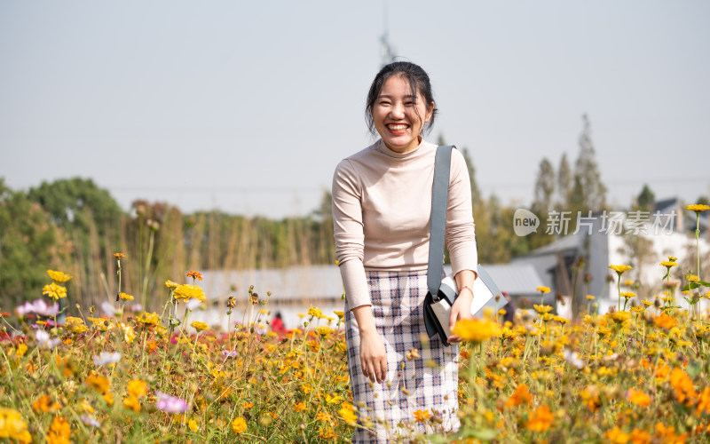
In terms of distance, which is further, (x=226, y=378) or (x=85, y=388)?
(x=226, y=378)

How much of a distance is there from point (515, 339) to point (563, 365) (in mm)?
354

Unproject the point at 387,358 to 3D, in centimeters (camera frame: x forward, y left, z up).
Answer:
(197, -10, -42)

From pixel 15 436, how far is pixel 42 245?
36.0 m

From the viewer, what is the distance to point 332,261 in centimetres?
1770

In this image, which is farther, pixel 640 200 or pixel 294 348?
pixel 640 200

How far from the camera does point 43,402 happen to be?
4.55 feet

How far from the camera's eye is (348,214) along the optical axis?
196 centimetres

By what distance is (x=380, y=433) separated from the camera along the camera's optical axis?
1.85m

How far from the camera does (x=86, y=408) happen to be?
142cm

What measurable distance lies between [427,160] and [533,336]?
99 centimetres

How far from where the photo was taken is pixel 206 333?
3508mm

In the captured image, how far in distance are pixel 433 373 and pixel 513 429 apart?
0.52 meters

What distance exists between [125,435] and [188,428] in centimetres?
26

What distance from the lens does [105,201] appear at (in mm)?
44031

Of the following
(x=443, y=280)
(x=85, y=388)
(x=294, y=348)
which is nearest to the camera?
(x=85, y=388)

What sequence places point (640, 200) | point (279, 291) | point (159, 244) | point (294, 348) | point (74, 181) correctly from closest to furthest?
point (294, 348)
point (279, 291)
point (159, 244)
point (640, 200)
point (74, 181)

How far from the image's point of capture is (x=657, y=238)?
2350 centimetres

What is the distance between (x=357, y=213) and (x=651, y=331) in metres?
1.33

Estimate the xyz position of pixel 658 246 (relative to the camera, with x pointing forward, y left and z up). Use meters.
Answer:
(23.41, -11.11, -0.89)

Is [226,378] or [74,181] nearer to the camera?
[226,378]

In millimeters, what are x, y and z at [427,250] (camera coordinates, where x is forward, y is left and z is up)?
(2016, -228, -91)

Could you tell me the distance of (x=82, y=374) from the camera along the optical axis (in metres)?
1.95
